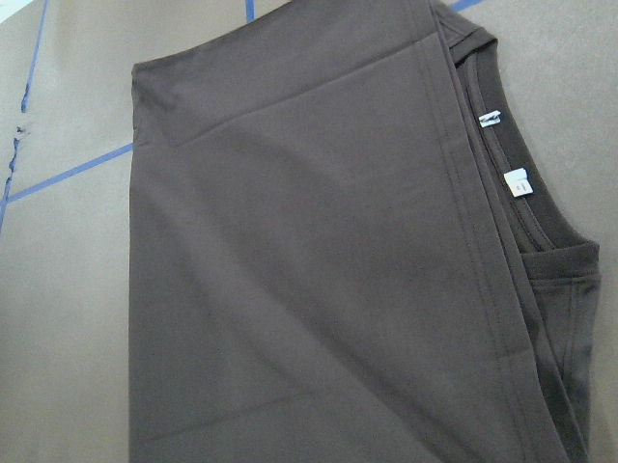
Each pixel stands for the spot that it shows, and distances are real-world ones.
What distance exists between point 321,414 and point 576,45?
31.2 cm

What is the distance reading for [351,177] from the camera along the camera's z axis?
1.178 ft

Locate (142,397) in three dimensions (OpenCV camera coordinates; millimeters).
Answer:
(-144, 144, 382)

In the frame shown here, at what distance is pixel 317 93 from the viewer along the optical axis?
404mm

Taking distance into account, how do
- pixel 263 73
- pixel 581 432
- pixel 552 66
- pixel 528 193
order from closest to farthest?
pixel 581 432 < pixel 528 193 < pixel 552 66 < pixel 263 73

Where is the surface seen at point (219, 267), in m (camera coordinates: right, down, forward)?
(-0.079, 0.033, 0.390)

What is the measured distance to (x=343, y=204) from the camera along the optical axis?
355 millimetres

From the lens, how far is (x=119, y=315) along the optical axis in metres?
0.426

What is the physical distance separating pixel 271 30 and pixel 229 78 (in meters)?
0.066

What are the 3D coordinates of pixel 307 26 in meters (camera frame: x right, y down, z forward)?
(-0.003, -0.200, 0.437)

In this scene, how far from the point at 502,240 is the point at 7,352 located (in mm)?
512

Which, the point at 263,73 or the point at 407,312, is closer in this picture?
the point at 407,312

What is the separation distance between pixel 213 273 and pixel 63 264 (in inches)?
8.36

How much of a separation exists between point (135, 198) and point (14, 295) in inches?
7.74

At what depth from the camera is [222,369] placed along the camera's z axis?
355mm

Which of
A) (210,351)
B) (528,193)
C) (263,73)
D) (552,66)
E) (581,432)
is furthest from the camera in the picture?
(263,73)

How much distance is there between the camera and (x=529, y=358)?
263 millimetres

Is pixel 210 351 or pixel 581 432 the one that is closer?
pixel 581 432

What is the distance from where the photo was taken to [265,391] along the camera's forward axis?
1.091 ft

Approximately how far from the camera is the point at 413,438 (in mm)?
277

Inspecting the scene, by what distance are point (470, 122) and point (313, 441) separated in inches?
9.94

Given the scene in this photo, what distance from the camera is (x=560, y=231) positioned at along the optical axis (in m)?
0.276

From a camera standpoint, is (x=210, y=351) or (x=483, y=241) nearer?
(x=483, y=241)
